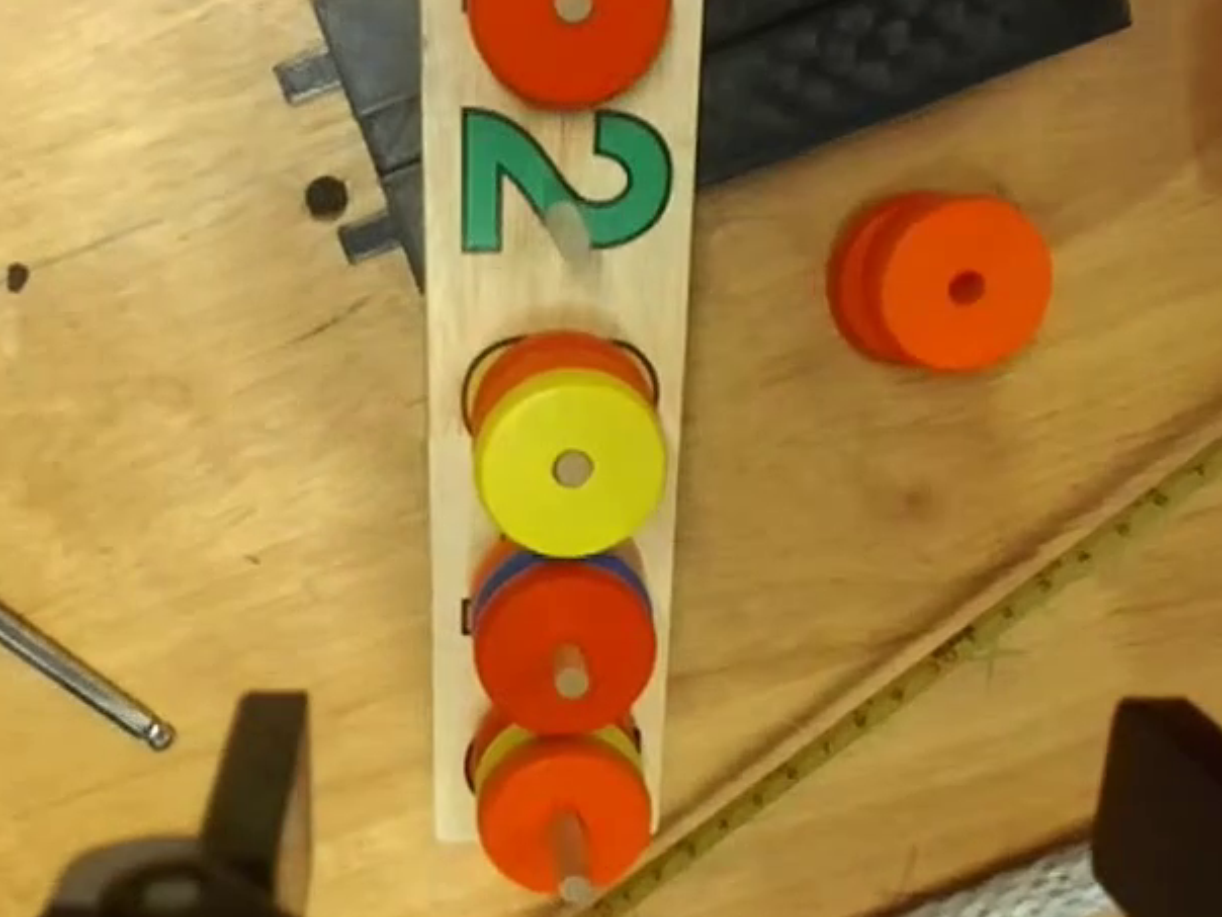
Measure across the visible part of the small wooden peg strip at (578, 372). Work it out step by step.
Real span ≈ 5.3 cm
Edge pixels: (428, 368), (685, 376)
Span in the image = √((685 - 428)² + (376 - 368)²) = 257 px
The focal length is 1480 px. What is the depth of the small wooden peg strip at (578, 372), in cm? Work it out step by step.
Depth = focal length · real span / span in the image = 1480 · 5.3 / 257 = 30.5 cm
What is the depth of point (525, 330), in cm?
30.2
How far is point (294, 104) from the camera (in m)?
0.312
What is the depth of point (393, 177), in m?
0.308
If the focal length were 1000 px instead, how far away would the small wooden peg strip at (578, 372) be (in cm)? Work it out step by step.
Depth = focal length · real span / span in the image = 1000 · 5.3 / 257 = 20.6 cm
